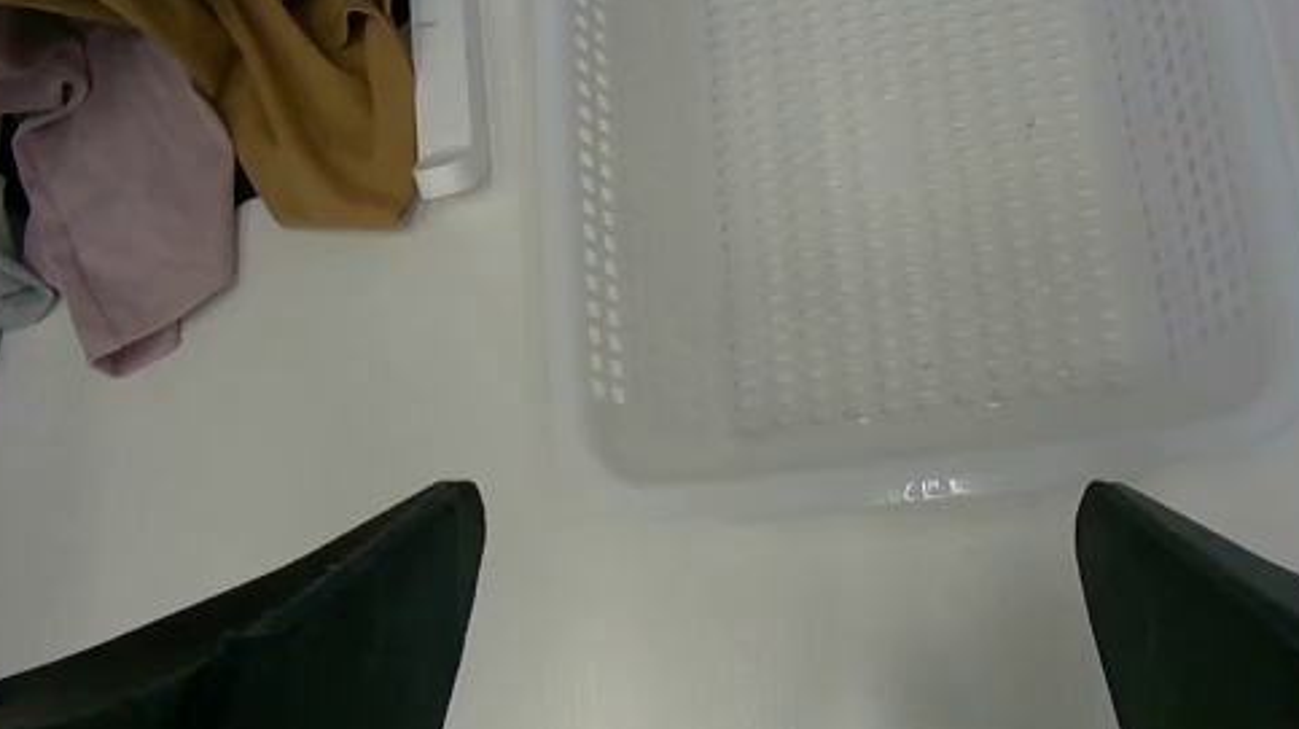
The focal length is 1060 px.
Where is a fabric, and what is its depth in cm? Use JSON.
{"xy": [122, 151], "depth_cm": 55.0}
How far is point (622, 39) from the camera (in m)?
0.46
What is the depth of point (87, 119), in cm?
55.3
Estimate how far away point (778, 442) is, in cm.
47.0
